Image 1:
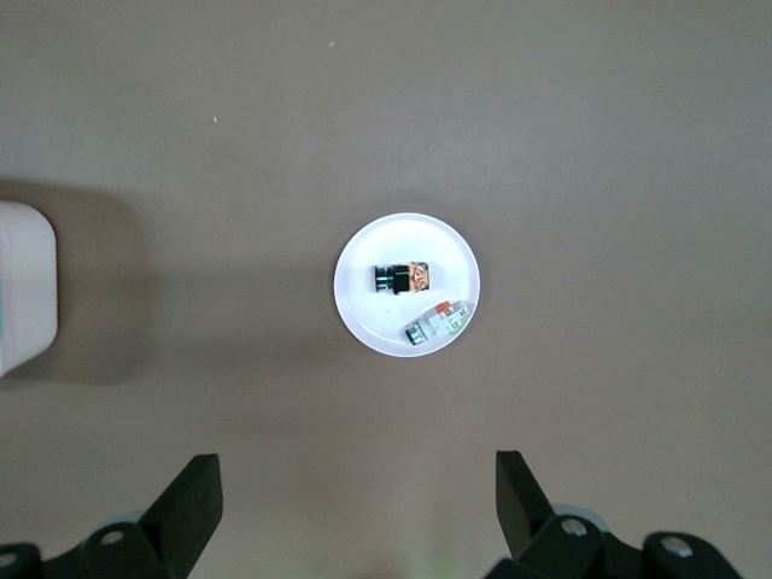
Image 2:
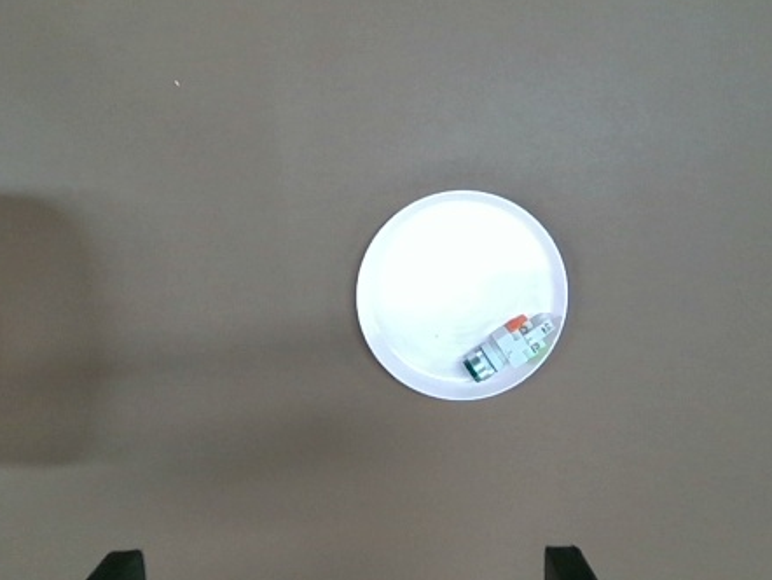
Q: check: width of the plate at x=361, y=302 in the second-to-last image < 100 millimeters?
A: no
